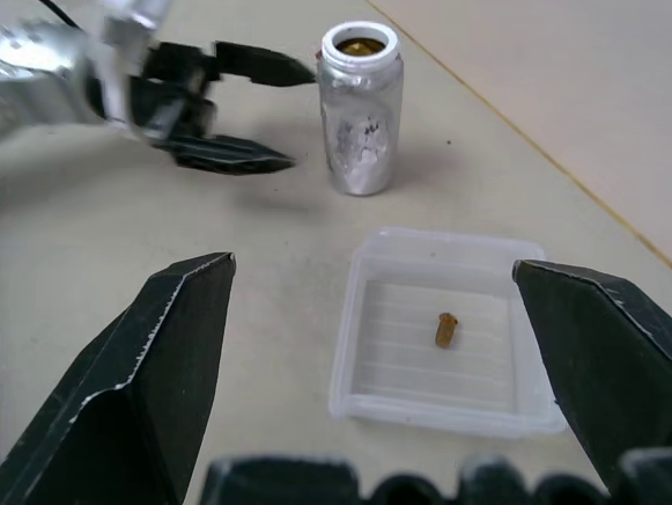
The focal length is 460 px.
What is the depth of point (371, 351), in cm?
24.9
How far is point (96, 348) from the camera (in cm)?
6.3
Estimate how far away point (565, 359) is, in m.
0.083
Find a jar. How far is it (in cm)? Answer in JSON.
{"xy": [361, 65], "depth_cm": 26.1}
